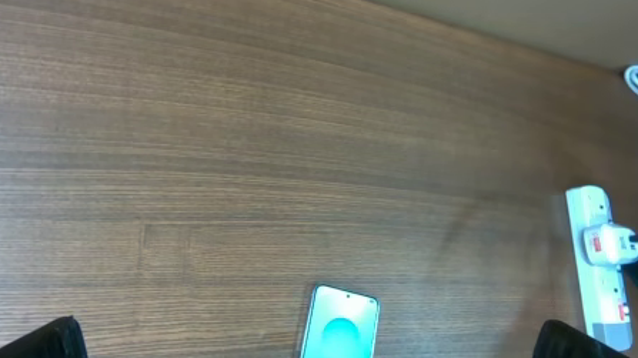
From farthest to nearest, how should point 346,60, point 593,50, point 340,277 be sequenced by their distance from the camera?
1. point 593,50
2. point 346,60
3. point 340,277

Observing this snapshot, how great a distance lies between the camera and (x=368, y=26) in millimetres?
543

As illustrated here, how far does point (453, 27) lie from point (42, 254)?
0.53m

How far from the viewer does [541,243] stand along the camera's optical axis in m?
0.58

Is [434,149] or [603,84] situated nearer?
[434,149]

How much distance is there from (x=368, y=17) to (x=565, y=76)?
1.117 feet

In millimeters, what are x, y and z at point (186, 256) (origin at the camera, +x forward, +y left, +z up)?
(390, 112, -65)

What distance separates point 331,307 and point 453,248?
0.548ft

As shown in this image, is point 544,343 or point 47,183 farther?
point 47,183

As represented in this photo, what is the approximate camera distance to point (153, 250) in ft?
1.25

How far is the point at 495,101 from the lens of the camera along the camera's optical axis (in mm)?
604

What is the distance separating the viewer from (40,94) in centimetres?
37.3

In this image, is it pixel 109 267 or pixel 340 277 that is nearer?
pixel 109 267

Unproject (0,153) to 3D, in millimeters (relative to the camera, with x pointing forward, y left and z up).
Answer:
(351, 245, 20)

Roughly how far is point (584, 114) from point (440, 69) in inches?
10.46

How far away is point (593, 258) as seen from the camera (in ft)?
1.86

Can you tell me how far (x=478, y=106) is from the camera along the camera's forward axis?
588 mm

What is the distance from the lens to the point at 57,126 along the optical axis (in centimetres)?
37.3

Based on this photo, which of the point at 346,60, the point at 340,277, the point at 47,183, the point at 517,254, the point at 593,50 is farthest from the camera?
the point at 593,50

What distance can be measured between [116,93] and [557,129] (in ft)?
1.85

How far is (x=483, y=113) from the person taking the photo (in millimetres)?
589

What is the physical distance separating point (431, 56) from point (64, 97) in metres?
0.41

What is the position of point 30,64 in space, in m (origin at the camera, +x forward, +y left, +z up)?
(0.376, 0.237, 0.094)
